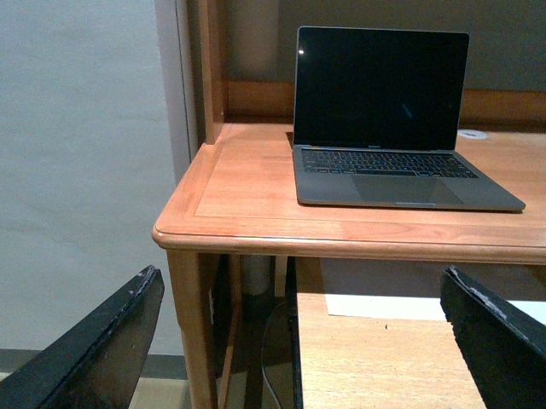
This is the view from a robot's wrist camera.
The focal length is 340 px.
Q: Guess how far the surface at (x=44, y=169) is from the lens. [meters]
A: 0.651 metres
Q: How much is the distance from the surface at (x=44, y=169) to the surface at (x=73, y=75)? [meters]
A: 0.198 metres
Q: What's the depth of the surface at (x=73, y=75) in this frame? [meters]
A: 0.571 metres
